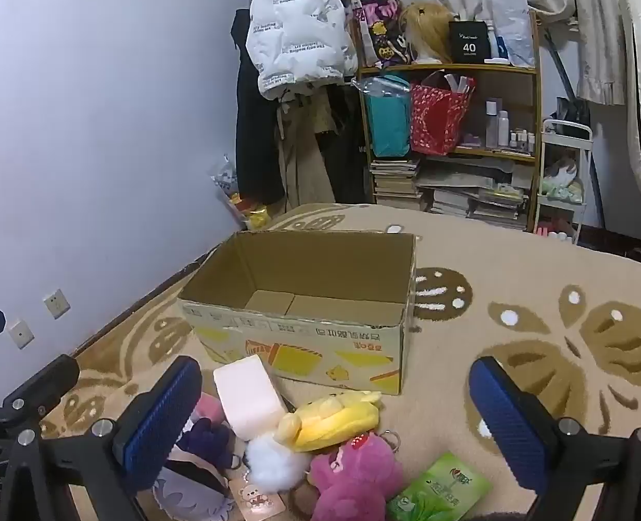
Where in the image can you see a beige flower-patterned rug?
[516,285]

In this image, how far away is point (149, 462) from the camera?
0.212ft

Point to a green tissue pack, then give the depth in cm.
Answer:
(436, 497), 19.0 cm

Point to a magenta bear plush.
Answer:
(353, 487)

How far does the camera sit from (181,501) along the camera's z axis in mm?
194

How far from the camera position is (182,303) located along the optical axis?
0.327 m

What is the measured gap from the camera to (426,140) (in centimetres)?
106.0

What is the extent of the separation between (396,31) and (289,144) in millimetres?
641

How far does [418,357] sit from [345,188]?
1.123 m

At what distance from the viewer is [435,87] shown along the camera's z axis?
95.8 centimetres

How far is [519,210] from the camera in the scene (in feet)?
3.560

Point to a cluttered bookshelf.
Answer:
(464, 129)

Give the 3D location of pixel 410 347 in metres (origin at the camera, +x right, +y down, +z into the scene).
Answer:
(0.107, 0.104, 0.361)

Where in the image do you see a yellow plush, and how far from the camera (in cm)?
(332, 420), 22.8 cm

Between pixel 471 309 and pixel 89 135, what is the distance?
1295mm

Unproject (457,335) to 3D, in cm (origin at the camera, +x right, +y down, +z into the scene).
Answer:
(16.8, 9.1, 35.9)

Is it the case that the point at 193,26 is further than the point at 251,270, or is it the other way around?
the point at 193,26

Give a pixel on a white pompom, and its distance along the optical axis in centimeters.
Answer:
[274,462], 23.0 centimeters

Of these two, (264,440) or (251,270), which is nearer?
(264,440)

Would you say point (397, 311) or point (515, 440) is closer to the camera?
point (515, 440)

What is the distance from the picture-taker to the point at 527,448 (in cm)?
5.8

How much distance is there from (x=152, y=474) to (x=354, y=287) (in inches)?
14.81

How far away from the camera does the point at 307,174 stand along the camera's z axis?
1.332m
